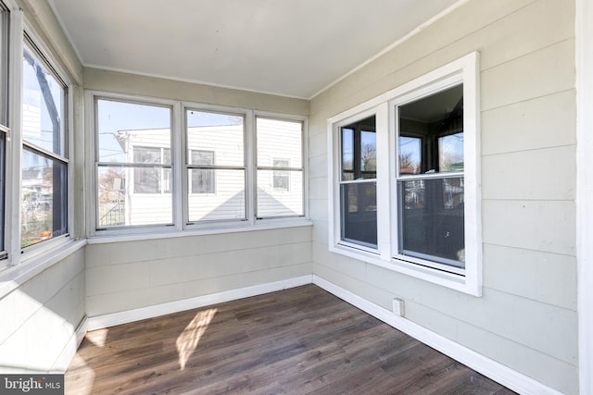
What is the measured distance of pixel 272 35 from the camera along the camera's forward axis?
2.35 metres

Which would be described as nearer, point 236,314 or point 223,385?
point 223,385

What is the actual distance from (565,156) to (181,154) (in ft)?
10.8

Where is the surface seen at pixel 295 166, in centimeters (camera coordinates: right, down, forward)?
(-2, -45, 392)

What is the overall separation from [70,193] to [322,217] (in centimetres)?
272

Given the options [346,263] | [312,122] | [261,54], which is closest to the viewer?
[261,54]

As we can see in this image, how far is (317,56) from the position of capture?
275 centimetres

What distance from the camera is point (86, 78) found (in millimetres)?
2760

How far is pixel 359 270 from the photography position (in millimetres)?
3070

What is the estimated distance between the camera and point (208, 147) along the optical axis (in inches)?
132

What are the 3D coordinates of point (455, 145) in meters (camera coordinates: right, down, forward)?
(1.24, -0.40, 2.13)

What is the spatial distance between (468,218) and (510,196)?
0.97 feet

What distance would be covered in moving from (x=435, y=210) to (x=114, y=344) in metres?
3.03

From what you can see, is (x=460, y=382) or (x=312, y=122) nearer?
(x=460, y=382)

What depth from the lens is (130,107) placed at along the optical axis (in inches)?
118

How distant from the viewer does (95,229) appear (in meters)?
2.82

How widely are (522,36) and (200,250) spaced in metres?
3.36

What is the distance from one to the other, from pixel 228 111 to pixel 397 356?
10.3 feet

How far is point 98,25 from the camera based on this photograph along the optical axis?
217 centimetres

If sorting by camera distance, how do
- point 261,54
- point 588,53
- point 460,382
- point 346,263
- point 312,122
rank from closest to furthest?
point 588,53, point 460,382, point 261,54, point 346,263, point 312,122

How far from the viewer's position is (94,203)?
2.80 m

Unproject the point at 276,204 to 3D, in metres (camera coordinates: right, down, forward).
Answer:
(-0.27, 0.10, 3.78)

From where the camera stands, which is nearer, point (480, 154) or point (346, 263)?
point (480, 154)
